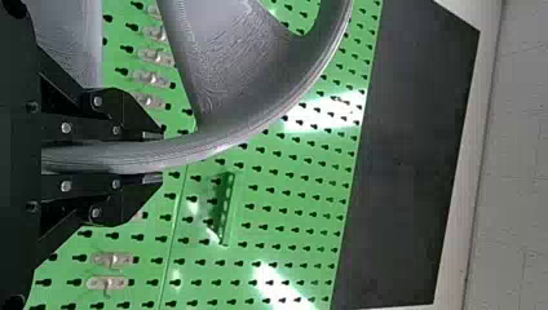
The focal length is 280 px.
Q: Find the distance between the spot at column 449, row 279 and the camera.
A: 124.6 centimeters
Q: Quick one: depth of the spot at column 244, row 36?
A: 15.5 centimeters
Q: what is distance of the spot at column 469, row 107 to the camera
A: 128.1 centimeters
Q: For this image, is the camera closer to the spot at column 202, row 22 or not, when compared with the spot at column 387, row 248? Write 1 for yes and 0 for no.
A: 1
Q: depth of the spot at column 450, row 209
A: 123.4 centimeters
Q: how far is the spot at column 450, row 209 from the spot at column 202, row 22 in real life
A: 139.6 centimeters
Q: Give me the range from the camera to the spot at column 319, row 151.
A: 81.1 centimeters
